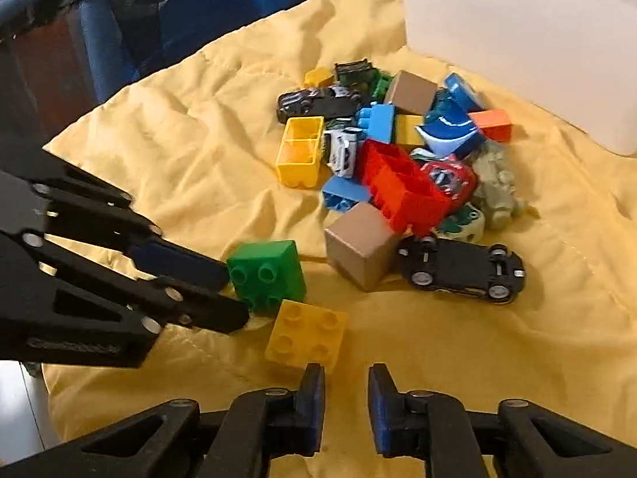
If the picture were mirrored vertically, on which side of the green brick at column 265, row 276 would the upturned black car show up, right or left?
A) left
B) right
B
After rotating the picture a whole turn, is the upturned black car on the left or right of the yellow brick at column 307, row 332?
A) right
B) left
A
